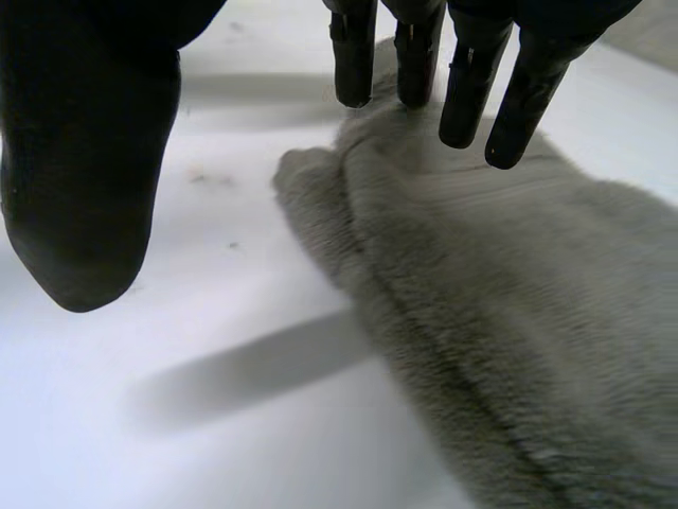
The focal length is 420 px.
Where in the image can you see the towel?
(509, 319)

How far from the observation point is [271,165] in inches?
13.36

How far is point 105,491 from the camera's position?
0.595 feet
